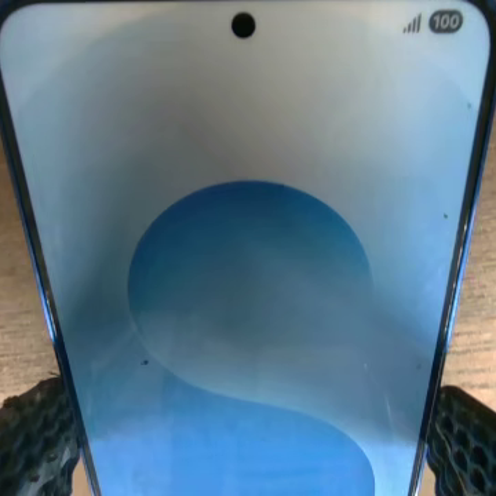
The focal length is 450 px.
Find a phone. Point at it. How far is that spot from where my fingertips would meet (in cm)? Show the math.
Where the fingertips would meet: at (258, 407), depth: about 9.5 cm
Phone: at (244, 138), depth: about 7.0 cm
Forward = object depth - fingertip depth = 7.0 - 9.5 = -2.5 cm
Right of the fingertips: about -0.2 cm
Down from the fingertips: about -5.1 cm
Straight-line distance = sqrt(forward^2 + right^2 + down^2) = sqrt((-2.5)^2 + (-0.2)^2 + (-5.1)^2) = 5.7 cm
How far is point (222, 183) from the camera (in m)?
0.073
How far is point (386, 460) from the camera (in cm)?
9.8
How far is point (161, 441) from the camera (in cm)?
9.5
